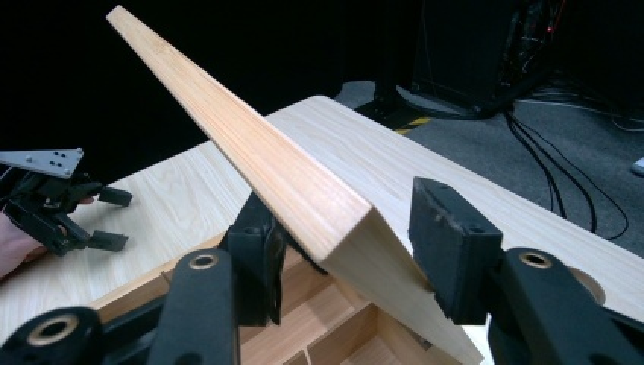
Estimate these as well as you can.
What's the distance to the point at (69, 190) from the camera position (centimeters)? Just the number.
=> 42.8
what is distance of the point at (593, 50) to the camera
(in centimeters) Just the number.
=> 160.3
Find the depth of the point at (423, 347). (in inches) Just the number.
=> 9.8
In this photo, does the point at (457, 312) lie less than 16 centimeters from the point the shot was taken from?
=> yep
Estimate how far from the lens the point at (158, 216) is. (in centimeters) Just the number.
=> 47.8
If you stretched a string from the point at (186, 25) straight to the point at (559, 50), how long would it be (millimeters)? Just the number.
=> 1876
